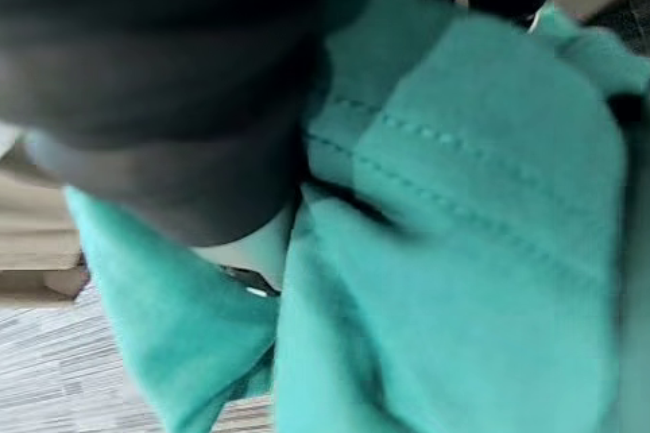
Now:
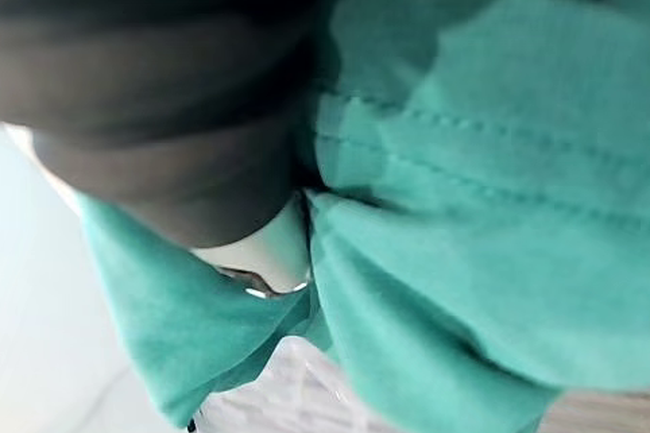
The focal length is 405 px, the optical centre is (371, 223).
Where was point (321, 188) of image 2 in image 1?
on the gripper
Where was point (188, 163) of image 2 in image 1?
on the gripper
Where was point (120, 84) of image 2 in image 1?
on the gripper
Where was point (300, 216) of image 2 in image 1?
on the gripper
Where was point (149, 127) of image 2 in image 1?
on the gripper
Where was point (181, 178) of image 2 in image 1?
on the gripper
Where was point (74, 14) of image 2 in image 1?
on the gripper
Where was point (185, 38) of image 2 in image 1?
on the gripper
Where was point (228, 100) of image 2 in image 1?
on the gripper
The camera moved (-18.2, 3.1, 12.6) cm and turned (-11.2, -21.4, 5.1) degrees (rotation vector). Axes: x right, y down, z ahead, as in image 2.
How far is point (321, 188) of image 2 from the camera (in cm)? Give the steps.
Same point in image 1: it moves with the camera, so can't triangulate
Depth by eye: about 9.4 cm
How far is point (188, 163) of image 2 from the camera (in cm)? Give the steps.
Same point in image 1: it moves with the camera, so can't triangulate
Depth by eye: about 9.4 cm
